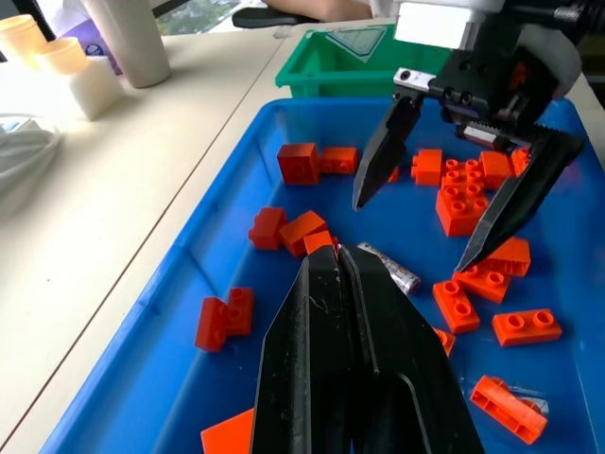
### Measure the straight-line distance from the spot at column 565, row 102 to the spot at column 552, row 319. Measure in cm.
15.3

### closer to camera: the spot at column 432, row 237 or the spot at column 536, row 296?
spot at column 536, row 296

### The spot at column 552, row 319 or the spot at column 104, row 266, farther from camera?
spot at column 104, row 266

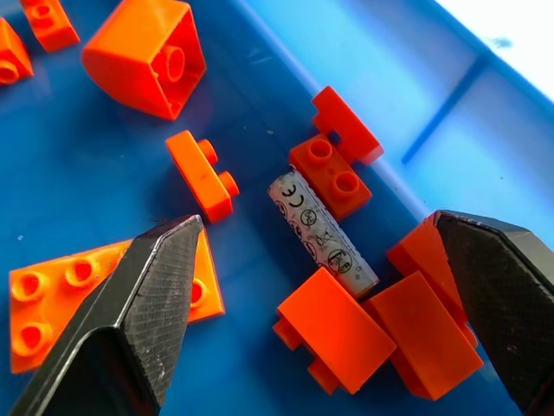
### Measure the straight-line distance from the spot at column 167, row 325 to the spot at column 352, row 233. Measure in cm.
7.8

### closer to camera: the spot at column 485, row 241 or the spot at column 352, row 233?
spot at column 485, row 241

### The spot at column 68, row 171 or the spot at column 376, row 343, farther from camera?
spot at column 68, row 171

